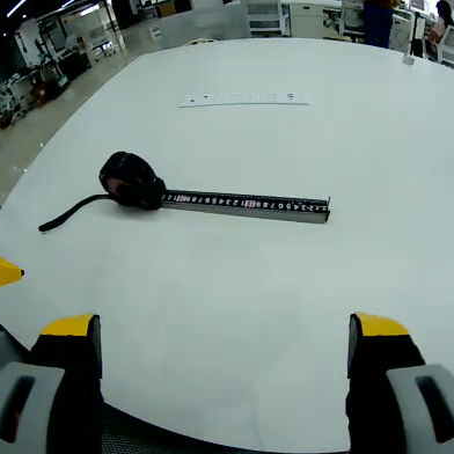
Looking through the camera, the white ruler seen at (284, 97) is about 50.7 cm away.
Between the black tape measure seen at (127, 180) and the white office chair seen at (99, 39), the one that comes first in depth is the black tape measure.
